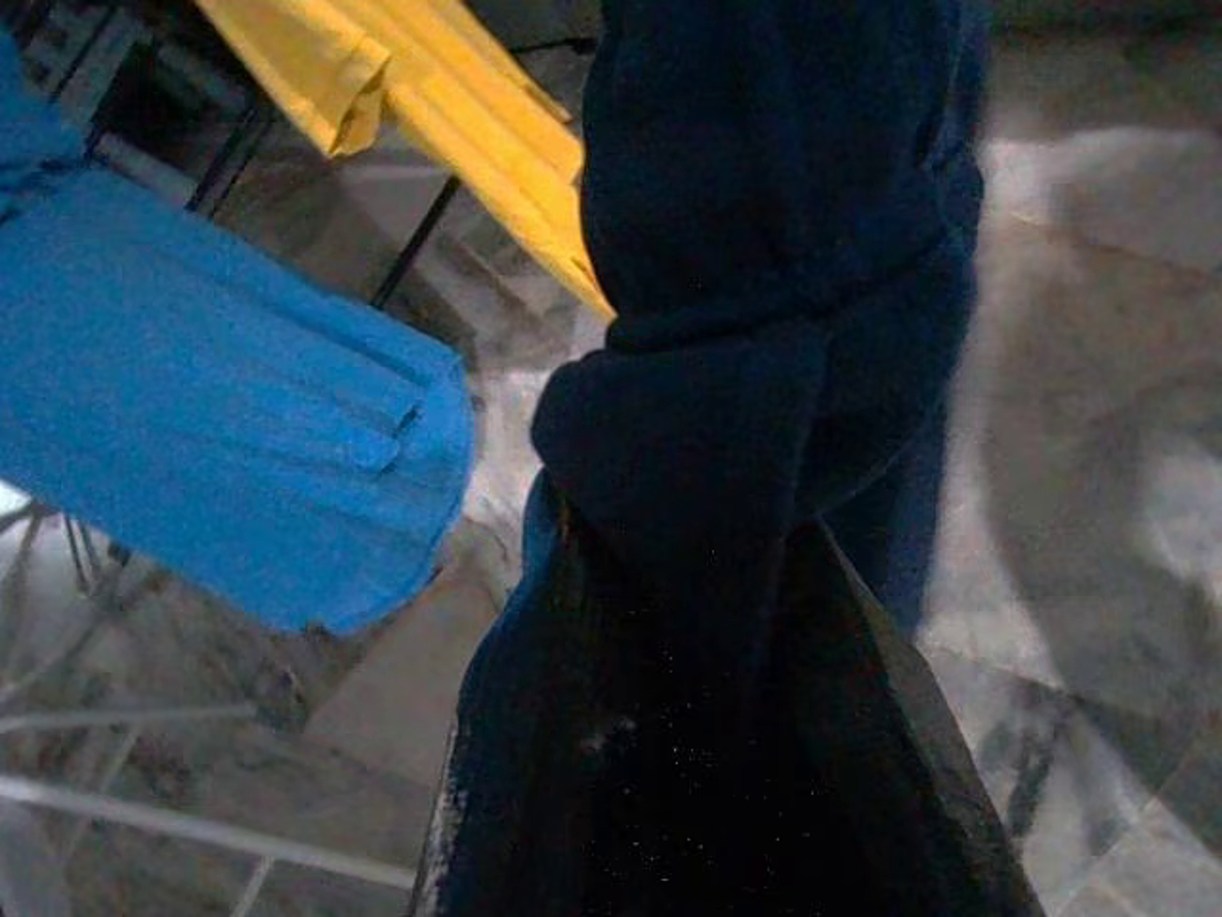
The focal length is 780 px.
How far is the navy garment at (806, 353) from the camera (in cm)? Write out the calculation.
Actual size ≈ 3.4 cm
Edges: (615, 324), (947, 376)
Size in pixels = √((947 - 615)² + (376 - 324)²) = 336 px
Depth = focal length · actual size / size in pixels = 780 · 3.4 / 336 = 7.9 cm
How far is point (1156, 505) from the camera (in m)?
0.703
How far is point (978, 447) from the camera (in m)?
0.788
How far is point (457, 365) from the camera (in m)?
0.958
